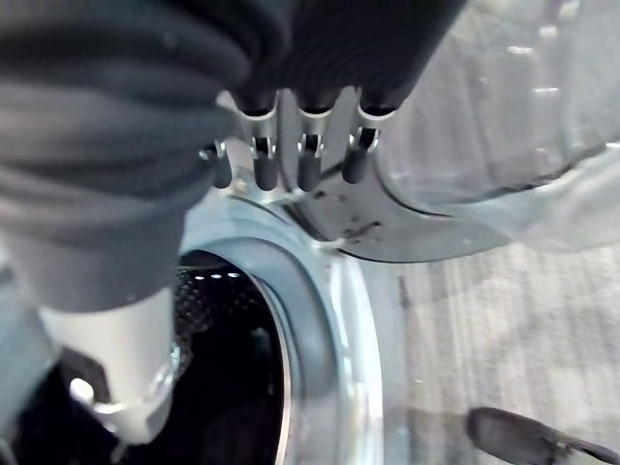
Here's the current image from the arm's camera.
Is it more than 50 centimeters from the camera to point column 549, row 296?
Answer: Yes.
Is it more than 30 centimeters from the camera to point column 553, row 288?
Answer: Yes.
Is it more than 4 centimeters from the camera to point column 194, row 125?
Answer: Yes.
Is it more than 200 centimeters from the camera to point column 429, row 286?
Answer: No.
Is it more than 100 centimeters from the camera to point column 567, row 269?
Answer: No.
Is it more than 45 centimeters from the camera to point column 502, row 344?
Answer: Yes.
